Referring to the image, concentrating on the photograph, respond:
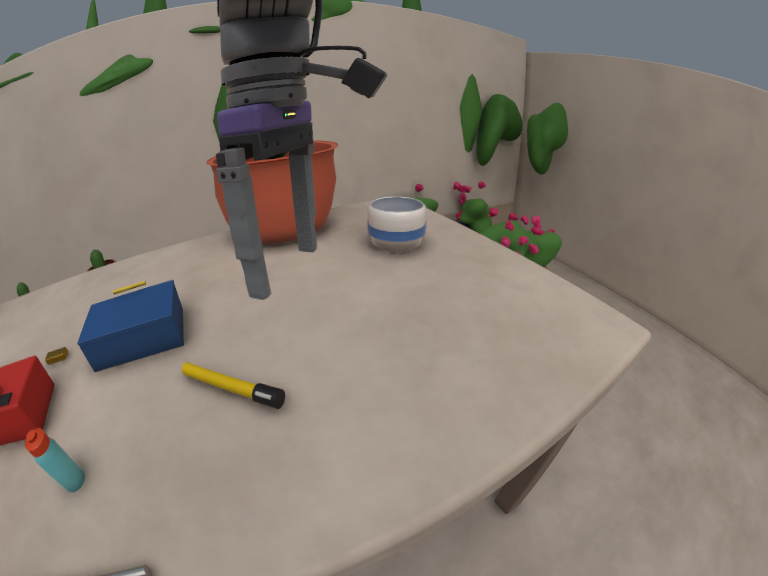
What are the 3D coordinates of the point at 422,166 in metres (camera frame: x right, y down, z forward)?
(0.247, -0.781, 2.064)

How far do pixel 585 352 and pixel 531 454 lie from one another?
21.7 cm

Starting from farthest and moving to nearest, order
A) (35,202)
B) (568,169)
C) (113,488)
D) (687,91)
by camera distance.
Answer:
(568,169) → (687,91) → (35,202) → (113,488)

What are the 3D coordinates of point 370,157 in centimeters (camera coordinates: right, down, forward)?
(-7.8, -75.8, 186.1)

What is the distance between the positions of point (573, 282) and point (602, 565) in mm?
1874

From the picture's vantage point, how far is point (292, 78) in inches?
8.07

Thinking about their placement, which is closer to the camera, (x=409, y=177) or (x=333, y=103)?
(x=333, y=103)

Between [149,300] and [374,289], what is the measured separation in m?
0.408

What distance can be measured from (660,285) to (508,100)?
1606mm

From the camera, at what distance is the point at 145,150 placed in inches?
48.30

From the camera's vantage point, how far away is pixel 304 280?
2.155 ft

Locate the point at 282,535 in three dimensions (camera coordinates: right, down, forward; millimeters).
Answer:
(-96, 234, 249)

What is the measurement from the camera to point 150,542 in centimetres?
21.3

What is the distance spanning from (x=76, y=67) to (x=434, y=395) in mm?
1904

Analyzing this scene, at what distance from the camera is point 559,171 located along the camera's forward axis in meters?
2.175

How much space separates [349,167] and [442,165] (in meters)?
0.677

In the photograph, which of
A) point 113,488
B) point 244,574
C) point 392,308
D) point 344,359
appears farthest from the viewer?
point 392,308

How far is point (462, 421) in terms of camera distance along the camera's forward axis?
1.220 ft

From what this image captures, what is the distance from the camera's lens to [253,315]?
0.555 m

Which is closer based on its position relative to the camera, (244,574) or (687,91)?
(244,574)

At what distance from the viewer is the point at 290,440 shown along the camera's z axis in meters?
0.348

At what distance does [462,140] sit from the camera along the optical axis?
211.7 centimetres
